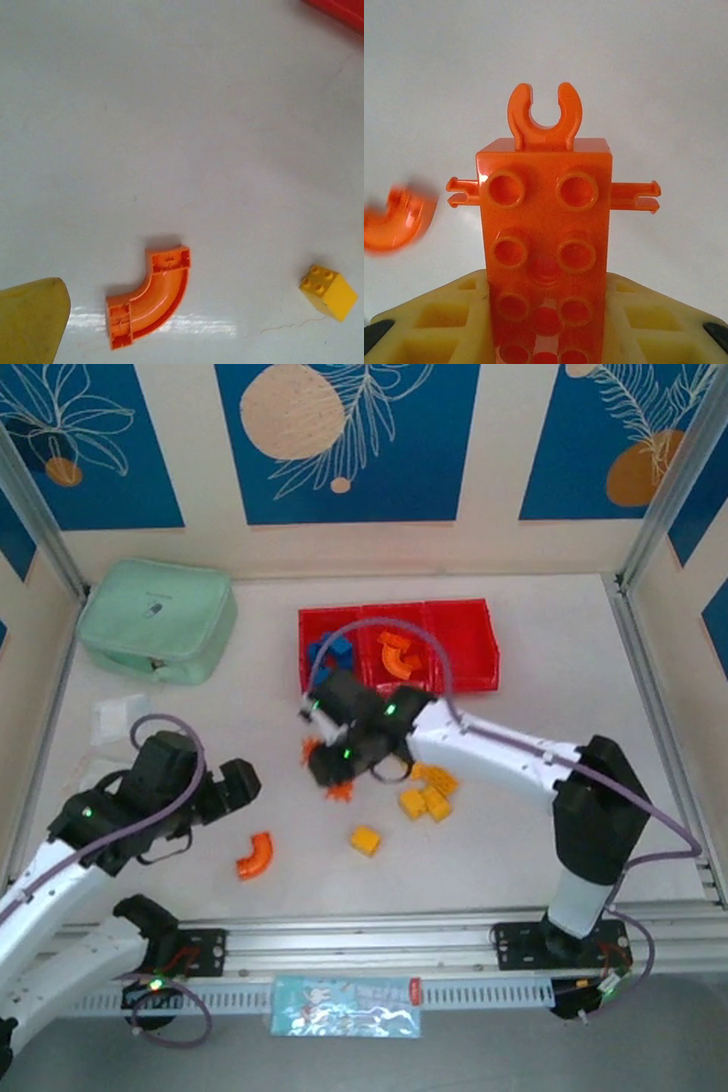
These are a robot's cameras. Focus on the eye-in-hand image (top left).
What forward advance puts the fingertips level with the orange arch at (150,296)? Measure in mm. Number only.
95
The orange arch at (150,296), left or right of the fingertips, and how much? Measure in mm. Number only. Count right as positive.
-49
